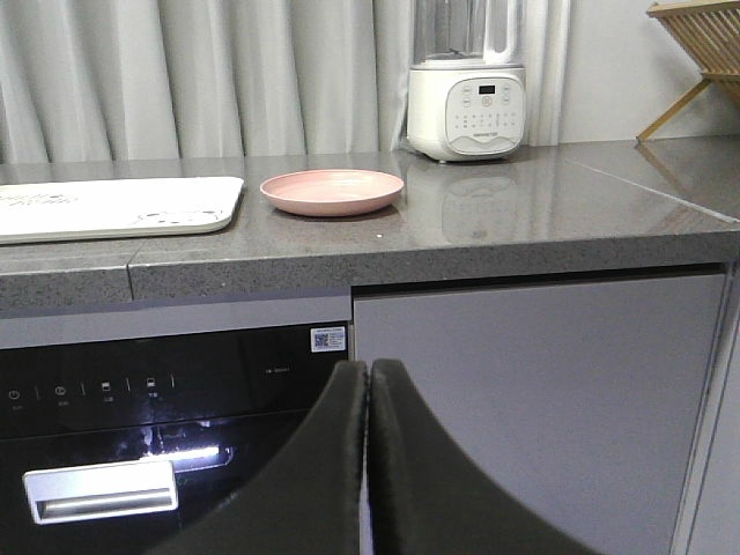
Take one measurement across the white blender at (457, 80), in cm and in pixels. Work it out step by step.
Actual span ≈ 20.8 cm
Edges: (409, 80), (524, 80)
Span in the image = 524 - 409 = 115 px
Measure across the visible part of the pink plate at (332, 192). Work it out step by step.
Actual span ≈ 19.0 cm
Edges: (263, 192), (400, 192)
Span in the image = 400 - 263 = 137 px
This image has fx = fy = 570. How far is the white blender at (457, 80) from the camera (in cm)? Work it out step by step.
Distance = focal length * actual span / span in the image = 570 * 20.8 / 115 = 103.1 cm
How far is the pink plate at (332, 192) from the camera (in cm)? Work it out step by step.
Distance = focal length * actual span / span in the image = 570 * 19.0 / 137 = 79.1 cm
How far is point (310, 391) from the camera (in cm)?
67.7
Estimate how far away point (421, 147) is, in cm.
109.0
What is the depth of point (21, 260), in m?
0.60
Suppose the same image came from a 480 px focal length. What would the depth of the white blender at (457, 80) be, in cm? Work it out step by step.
Distance = focal length * actual span / span in the image = 480 * 20.8 / 115 = 86.8 cm
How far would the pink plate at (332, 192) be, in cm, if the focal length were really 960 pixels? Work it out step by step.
Distance = focal length * actual span / span in the image = 960 * 19.0 / 137 = 133.1 cm
